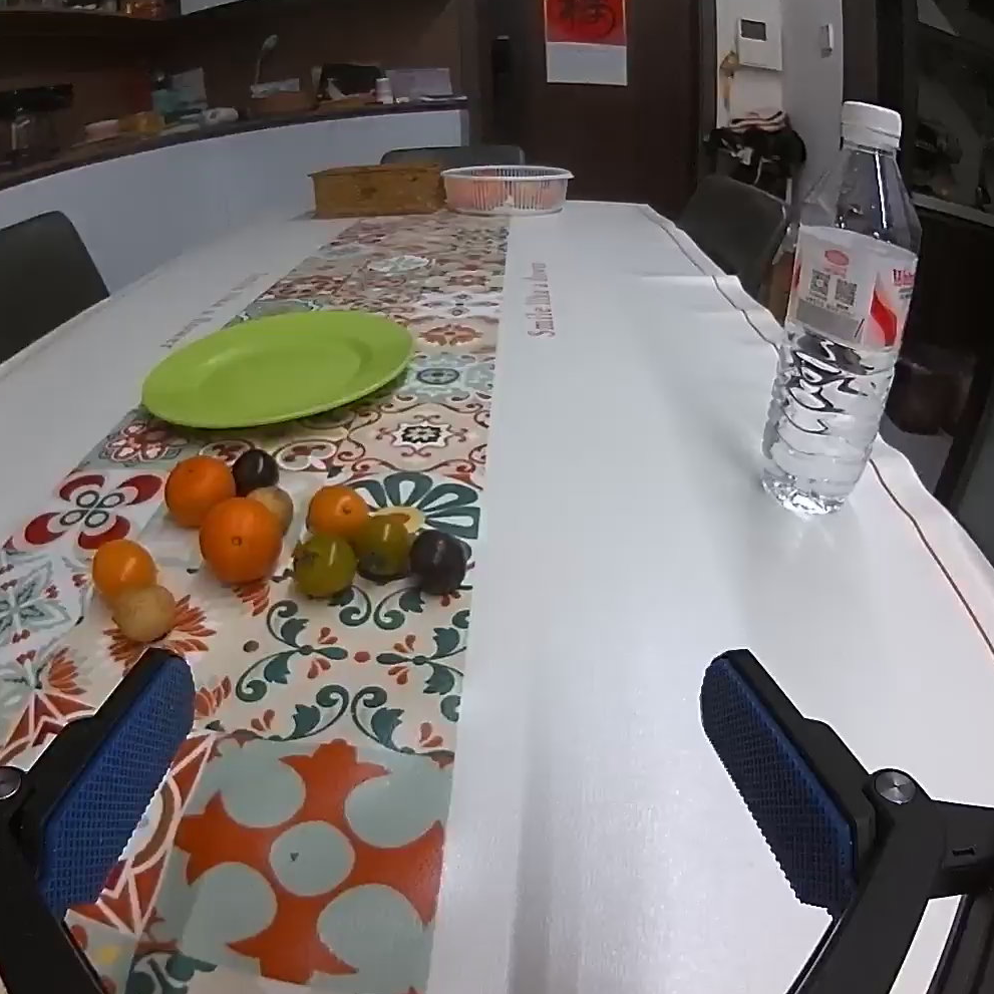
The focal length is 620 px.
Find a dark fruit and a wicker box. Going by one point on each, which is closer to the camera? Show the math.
Dark fruit: at (436, 554), depth ≈ 27.3 cm
Wicker box: at (347, 192), depth ≈ 115.5 cm
Depths: 27.3 < 115.5
Answer: dark fruit
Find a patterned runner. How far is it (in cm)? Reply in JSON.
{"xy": [258, 929], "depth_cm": 14.7}
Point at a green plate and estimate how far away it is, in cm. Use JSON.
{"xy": [297, 363], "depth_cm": 50.3}
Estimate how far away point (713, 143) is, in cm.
199.1
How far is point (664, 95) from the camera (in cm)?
211.7
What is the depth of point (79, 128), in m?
1.660
